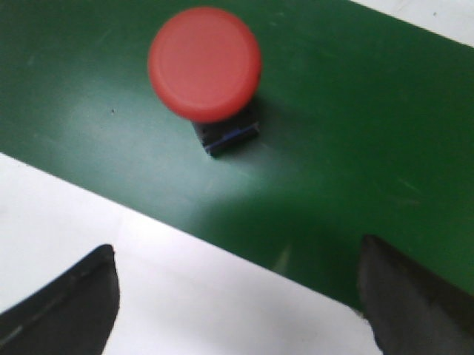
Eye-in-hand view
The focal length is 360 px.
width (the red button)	3.4 centimeters
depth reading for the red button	11.0 centimeters
